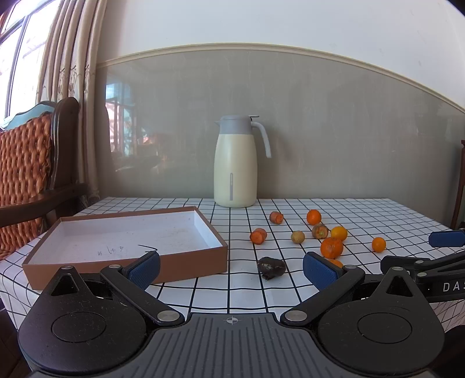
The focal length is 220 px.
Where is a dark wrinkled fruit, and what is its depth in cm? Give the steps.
Pixel: (272, 268)
Endpoints: (268, 256), (274, 277)
Size in pixels = sqrt((274 - 268)^2 + (277 - 256)^2) = 22 px
Real size: about 3.2 cm
Distance = focal length * real size / size in pixels = 220 * 3.2 / 22 = 32.0 cm
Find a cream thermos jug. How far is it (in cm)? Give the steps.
Pixel: (234, 176)
Endpoints: (241, 207), (243, 115)
Size in pixels = sqrt((243 - 241)^2 + (207 - 115)^2) = 92 px
Real size: about 27.0 cm
Distance = focal length * real size / size in pixels = 220 * 27.0 / 92 = 64.6 cm
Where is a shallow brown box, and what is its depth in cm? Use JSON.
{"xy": [176, 230], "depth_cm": 47.7}
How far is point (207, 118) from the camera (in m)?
0.72
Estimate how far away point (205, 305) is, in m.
0.25
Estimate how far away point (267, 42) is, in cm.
65.5
